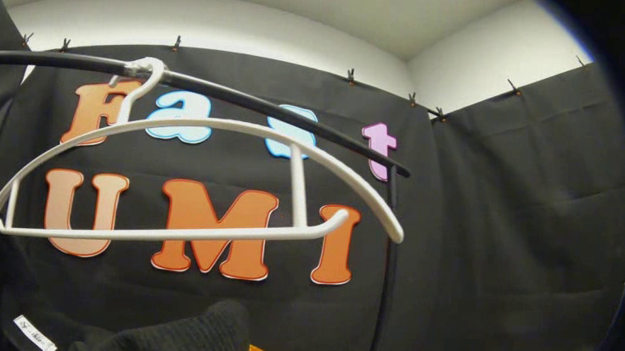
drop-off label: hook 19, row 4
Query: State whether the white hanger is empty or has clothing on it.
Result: The white hanger is empty.
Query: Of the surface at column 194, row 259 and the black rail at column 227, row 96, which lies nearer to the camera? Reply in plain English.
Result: It's the black rail at column 227, row 96.
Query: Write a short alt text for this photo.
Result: A white hanger hangs on a black rail in front of a dark curtain decorated with colourful letters.
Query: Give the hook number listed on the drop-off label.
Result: The label lists hook 19.
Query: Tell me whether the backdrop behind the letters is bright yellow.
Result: No, it's black.
